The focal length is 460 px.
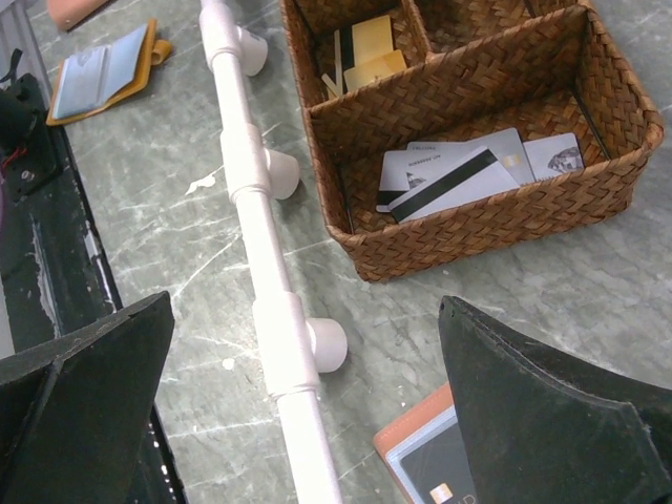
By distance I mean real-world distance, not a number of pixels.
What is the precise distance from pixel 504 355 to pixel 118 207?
0.454m

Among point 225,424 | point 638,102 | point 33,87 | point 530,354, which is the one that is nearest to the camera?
point 530,354

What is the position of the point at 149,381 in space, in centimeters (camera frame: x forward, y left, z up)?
(12.9, 5.4, -3.7)

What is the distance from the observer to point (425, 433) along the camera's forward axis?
0.937ft

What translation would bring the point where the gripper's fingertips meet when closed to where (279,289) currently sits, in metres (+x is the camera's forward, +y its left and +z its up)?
(0.157, 0.027, -0.007)

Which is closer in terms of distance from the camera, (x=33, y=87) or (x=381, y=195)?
(x=381, y=195)

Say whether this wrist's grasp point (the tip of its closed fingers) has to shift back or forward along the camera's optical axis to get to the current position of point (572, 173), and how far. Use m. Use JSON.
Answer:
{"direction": "forward", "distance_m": 0.098}

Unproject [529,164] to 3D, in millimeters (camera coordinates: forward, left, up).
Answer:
(332, -139, 63)

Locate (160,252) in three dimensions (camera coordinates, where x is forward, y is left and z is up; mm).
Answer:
(422, 166, 0)

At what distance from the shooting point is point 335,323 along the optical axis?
32.2 cm

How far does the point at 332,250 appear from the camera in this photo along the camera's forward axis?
36.5 cm

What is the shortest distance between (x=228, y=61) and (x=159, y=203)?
152mm

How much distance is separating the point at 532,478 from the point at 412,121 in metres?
0.301

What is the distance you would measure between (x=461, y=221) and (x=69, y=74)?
1.776 ft

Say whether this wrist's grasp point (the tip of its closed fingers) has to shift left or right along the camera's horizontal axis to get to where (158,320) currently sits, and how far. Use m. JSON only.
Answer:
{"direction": "left", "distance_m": 0.042}

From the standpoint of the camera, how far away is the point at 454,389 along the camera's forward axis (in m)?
0.133

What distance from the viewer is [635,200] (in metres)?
0.307

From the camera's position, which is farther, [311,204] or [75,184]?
[75,184]

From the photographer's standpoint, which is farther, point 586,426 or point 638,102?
point 638,102

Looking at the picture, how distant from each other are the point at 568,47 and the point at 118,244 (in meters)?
0.417

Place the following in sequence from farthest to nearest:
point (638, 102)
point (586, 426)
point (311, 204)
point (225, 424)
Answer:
point (311, 204) → point (225, 424) → point (638, 102) → point (586, 426)

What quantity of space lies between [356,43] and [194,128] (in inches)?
7.19

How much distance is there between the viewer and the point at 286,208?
0.392 m

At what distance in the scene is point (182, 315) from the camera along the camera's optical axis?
39.0 cm

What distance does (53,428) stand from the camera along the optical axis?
83 mm

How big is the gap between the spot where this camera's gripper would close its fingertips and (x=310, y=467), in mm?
154

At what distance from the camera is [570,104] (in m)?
0.340
